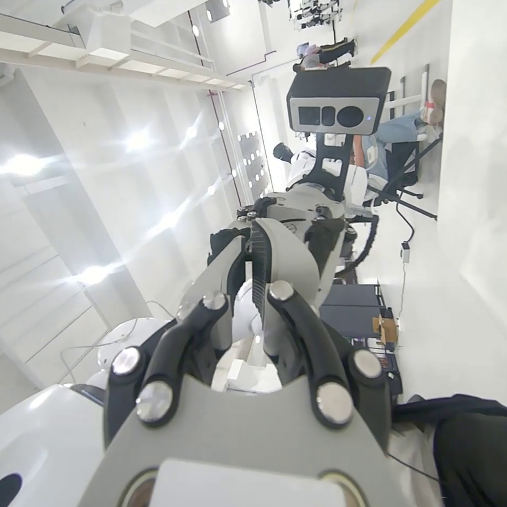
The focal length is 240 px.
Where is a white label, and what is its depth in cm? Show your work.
Pixel: (193, 497)
Edge pixels: (152, 496), (343, 496)
Span in the image = 343 - 152 = 191 px
True span ≈ 3.8 cm
Depth = focal length × true span / span in the image = 240 × 3.8 / 191 = 4.8 cm
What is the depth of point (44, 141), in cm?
402.2
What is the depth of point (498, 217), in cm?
23.8
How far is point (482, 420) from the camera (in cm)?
53.6
